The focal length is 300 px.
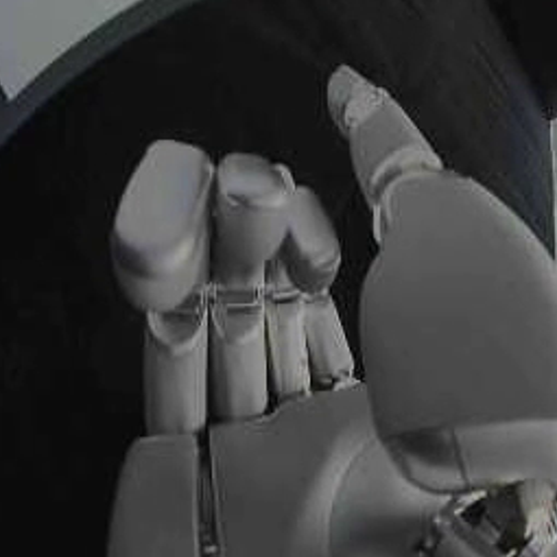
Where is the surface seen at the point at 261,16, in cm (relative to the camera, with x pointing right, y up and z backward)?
(-8.6, 61.4, -74.3)

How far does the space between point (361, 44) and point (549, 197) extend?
1699mm

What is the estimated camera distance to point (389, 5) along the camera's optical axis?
3.245 feet

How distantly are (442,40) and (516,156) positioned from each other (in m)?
0.750

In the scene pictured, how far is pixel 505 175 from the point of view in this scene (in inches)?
47.17

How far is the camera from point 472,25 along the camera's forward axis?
4.286 ft

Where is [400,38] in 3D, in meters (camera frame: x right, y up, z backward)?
(0.487, 0.819, -0.991)

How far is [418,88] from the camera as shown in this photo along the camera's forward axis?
99.6cm

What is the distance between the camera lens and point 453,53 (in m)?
1.142

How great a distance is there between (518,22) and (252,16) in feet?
8.017

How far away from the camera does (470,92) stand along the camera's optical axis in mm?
1160

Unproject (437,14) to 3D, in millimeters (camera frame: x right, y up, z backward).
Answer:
(810, 1144, -1141)

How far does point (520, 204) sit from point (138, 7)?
1.791m

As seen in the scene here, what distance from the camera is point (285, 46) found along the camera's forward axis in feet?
2.536

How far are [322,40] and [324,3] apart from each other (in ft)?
0.508

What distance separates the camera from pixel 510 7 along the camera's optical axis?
144.7 centimetres

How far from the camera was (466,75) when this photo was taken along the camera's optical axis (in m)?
1.164
